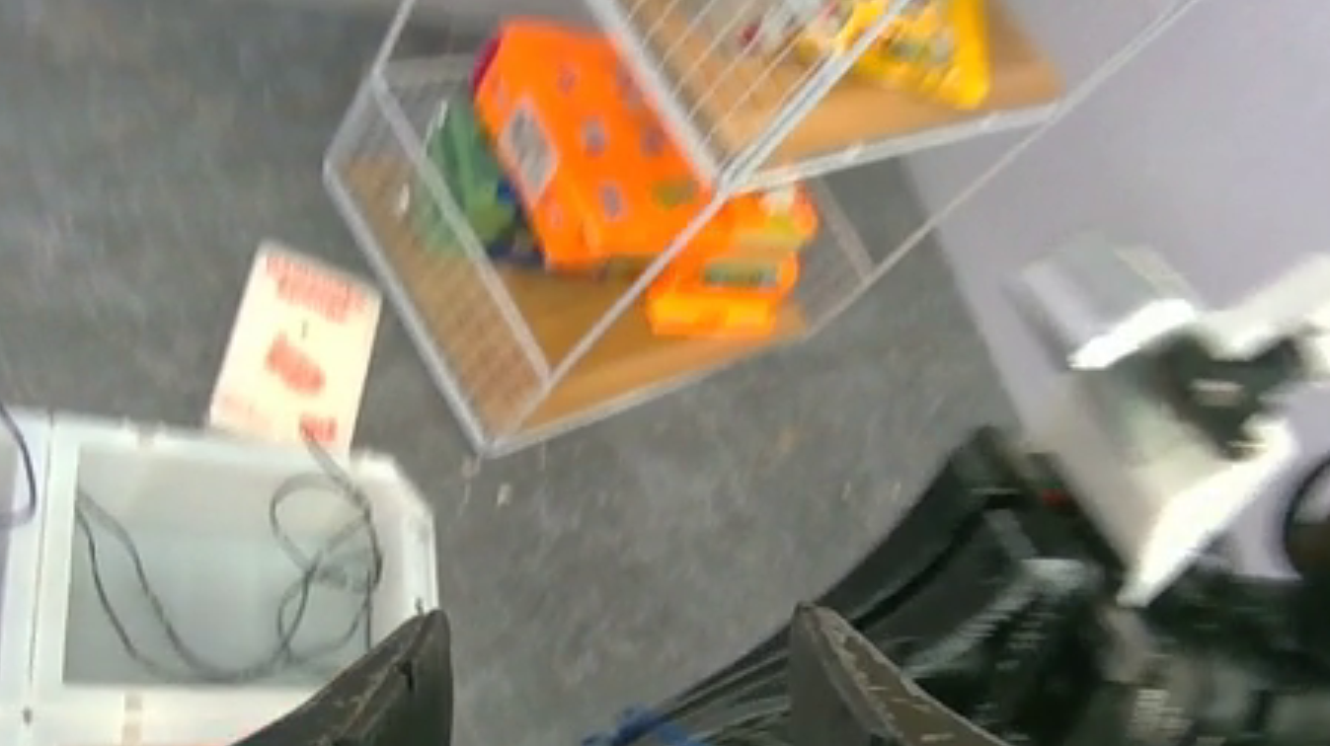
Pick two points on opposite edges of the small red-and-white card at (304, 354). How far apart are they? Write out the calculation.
Actual size ≈ 6.8 cm
Edges: (232, 333), (365, 373)
Apparent size = √((365 - 232)² + (373 - 333)²) = 139 px
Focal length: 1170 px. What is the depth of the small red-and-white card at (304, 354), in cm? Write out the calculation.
Depth = focal length × actual size / apparent size = 1170 × 6.8 / 139 = 57.2 cm
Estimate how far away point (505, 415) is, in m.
0.65
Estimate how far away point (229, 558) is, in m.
0.55
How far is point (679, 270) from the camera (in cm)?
72.4
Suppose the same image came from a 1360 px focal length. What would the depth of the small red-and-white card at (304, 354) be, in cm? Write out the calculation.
Depth = focal length × actual size / apparent size = 1360 × 6.8 / 139 = 66.5 cm
